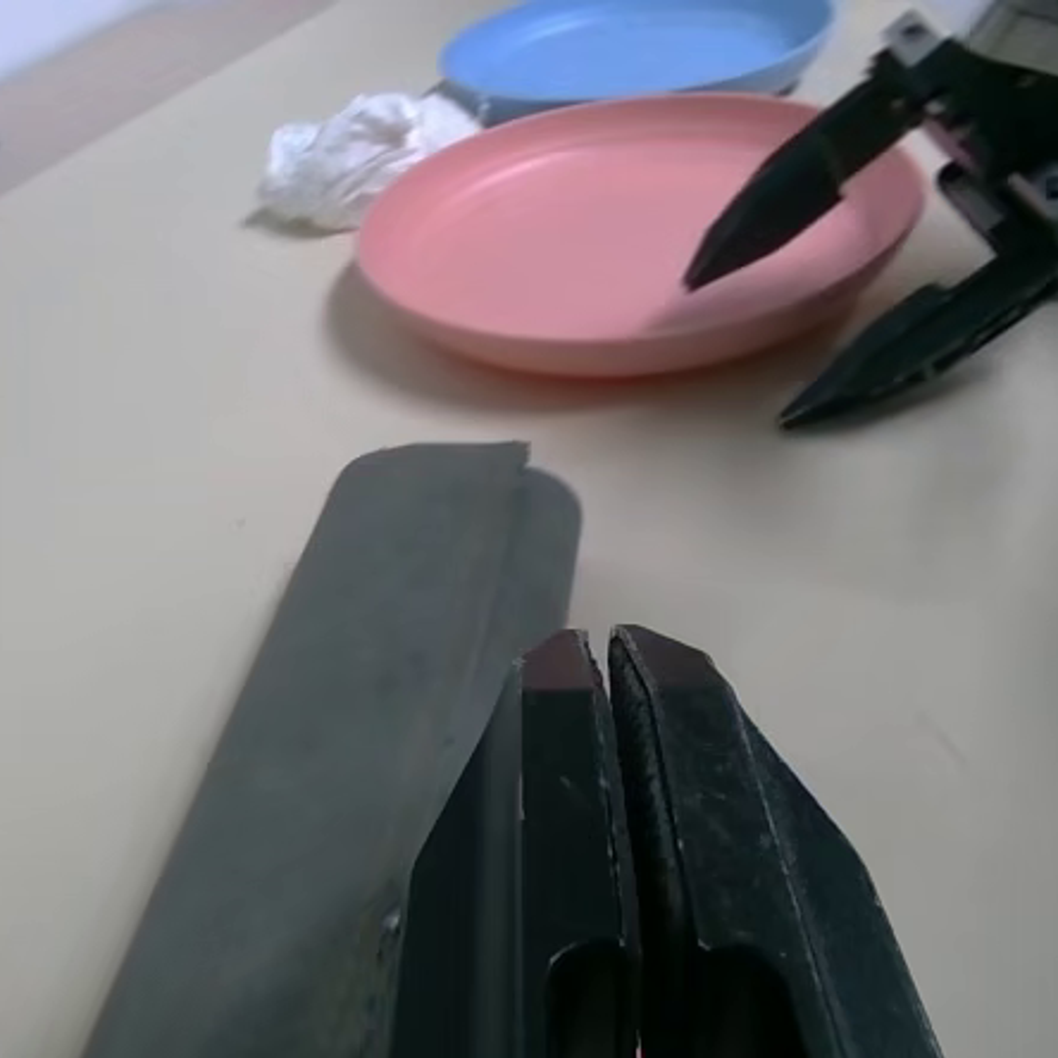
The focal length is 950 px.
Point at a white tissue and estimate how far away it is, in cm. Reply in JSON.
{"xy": [330, 167], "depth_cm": 38.0}
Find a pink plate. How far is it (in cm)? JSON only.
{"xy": [515, 213], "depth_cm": 36.6}
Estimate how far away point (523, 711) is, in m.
0.07
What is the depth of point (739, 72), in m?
0.44
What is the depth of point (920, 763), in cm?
17.5
